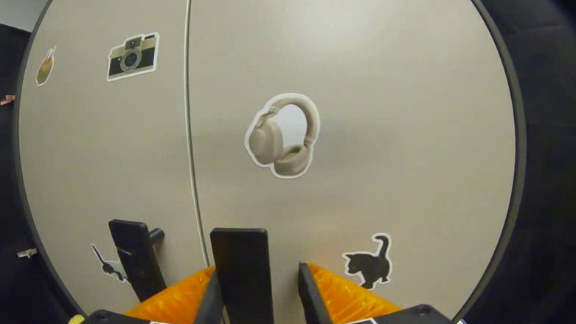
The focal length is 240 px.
The point at (136,131) is how far from the camera? Measure in metres. Answer in a sentence. From the lens, the point at (136,131) is about 0.150 m away.
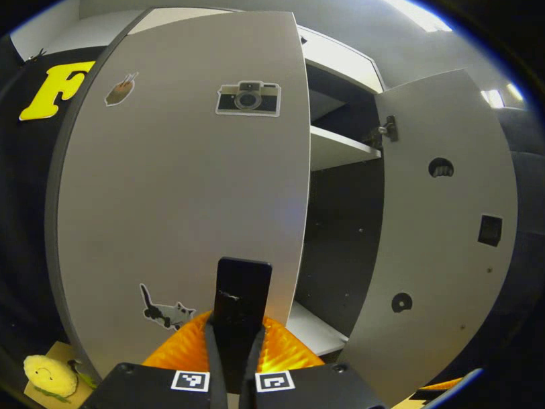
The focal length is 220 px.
The point at (143,93) is how far from the camera? Measure in metres. Answer in a sentence. From the lens, the point at (143,93) is about 0.128 m away.
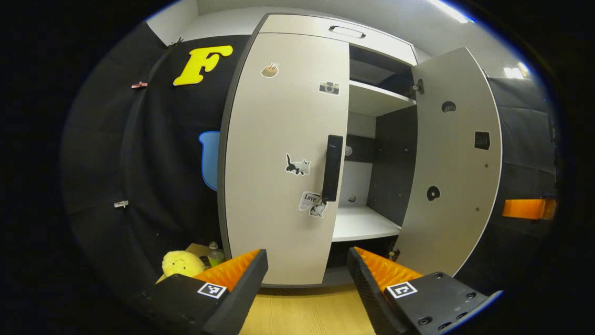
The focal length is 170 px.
The point at (396,66) is how far from the camera? Measure in metres. Answer in a sentence. From the lens, the point at (396,66) is about 0.402 m away.
